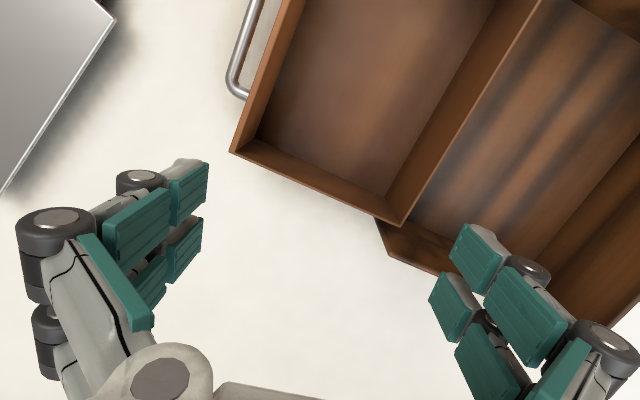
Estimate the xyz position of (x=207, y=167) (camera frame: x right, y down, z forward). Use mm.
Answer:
(-49, -14, 133)

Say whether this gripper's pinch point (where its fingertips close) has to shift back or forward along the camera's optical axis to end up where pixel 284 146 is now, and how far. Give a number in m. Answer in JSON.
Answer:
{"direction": "forward", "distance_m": 0.083}

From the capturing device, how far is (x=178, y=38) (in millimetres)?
210

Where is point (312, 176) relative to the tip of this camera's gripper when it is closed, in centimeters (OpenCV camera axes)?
(-0.9, -3.4, 5.8)

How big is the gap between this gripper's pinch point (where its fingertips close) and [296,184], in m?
0.11

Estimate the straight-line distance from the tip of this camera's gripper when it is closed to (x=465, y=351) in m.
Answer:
0.07

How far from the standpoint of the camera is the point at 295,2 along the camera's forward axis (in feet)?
0.54

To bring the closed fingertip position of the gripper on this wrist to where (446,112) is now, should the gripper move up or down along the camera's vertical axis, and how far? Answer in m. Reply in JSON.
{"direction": "up", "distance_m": 0.075}

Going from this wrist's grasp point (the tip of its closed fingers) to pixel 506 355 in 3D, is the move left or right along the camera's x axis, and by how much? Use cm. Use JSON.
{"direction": "right", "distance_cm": 6.3}

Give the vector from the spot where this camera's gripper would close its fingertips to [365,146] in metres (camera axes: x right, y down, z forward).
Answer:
(0.031, -0.059, 0.082)

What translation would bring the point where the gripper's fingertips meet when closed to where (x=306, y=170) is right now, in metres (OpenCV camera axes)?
(-0.013, -0.039, 0.065)

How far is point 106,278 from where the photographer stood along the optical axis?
0.06m

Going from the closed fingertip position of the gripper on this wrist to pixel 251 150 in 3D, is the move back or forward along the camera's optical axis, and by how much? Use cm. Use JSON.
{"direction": "forward", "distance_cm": 4.9}

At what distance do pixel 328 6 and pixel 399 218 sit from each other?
0.15 metres

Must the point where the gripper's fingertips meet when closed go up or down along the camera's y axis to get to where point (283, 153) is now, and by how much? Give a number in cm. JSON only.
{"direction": "up", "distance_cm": 5.3}

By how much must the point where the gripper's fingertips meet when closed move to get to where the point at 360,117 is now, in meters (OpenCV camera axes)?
(0.026, -0.079, 0.075)

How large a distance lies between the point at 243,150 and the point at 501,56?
154 mm

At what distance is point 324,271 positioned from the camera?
27.6 centimetres

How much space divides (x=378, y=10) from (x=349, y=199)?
12.6 cm

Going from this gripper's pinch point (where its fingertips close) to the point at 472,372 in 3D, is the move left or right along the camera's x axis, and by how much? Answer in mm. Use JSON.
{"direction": "right", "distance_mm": 54}
